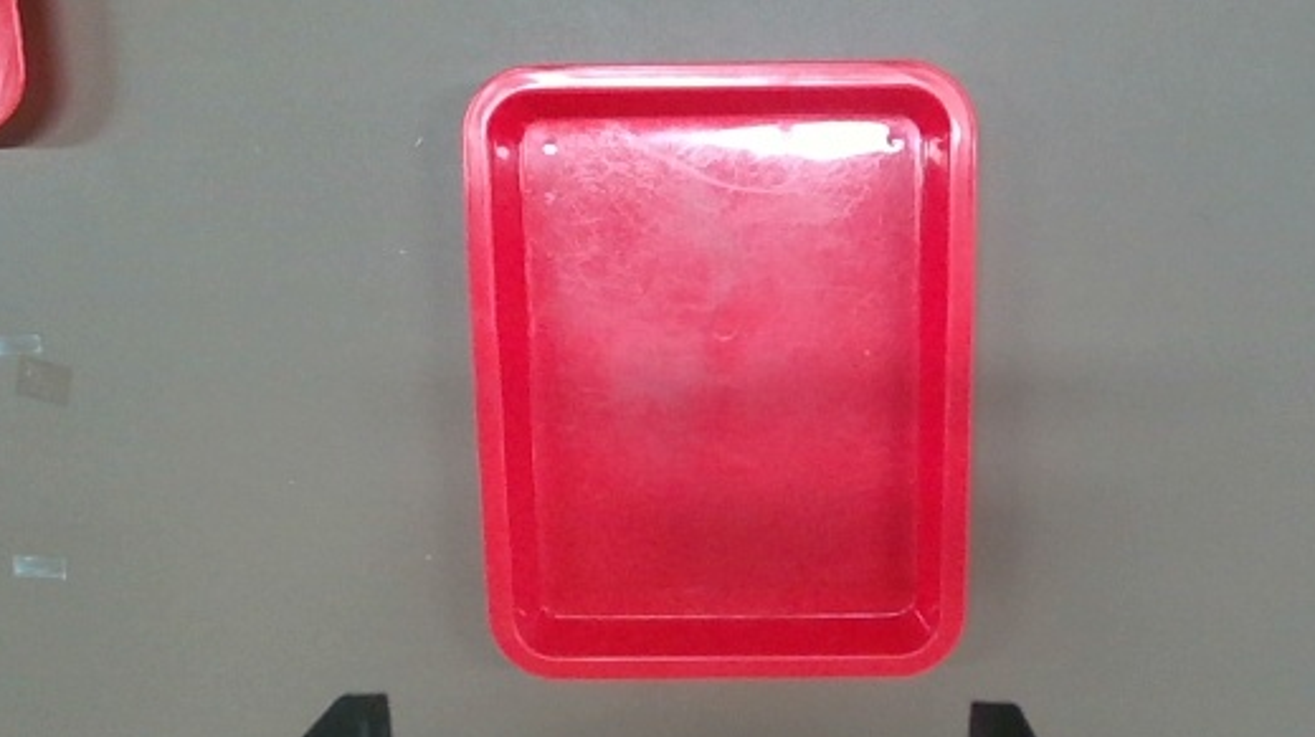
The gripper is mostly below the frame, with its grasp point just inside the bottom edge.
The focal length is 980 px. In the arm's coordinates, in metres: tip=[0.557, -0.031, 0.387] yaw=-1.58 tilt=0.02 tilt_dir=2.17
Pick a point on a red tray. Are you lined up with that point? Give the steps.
Red tray: pixel (715, 363)
Where the gripper would land: (738, 385)
Error right in the picture ≈ -0.012 m
Error up in the picture ≈ 0.013 m
Picture right, in the arm's axes = (cos(yaw), sin(yaw)) = (cos(-1.58), sin(-1.58)) = (-0.009, -1.000)
Picture up, in the arm's axes = (-sin(yaw), cos(yaw)) = (1.000, -0.009)
Move = error right · picture right + error up · picture up = -0.012 · (-0.009, -1.000) + 0.013 · (1.000, -0.009) = (0.013, 0.012) m
Target = tip + move = (0.557, -0.031) + (0.013, 0.012) = (0.570, -0.019) m
Distance to move = √(0.013² + 0.012²) = 0.018 m
Lined up (within 0.02 m)? 0.018 < 0.02, so yes
